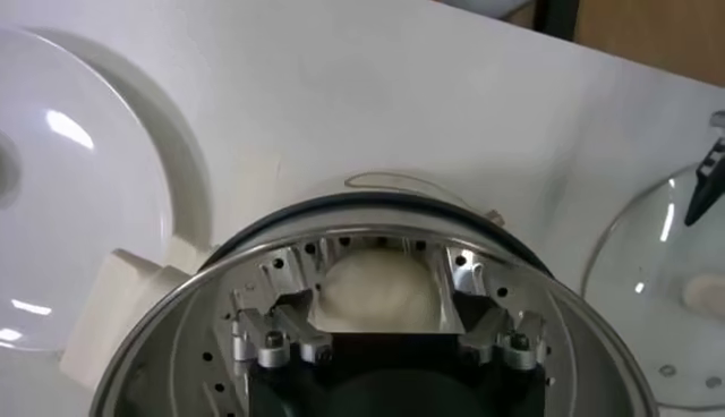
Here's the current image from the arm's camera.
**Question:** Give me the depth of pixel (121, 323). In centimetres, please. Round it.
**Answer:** about 19 centimetres

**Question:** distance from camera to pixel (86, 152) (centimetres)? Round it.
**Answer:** about 36 centimetres

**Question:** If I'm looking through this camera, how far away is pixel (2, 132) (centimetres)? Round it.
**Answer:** about 36 centimetres

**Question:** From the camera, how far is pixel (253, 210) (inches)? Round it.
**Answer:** about 15 inches

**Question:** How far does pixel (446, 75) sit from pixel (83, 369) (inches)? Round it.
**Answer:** about 14 inches

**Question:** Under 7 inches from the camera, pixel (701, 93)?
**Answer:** nope

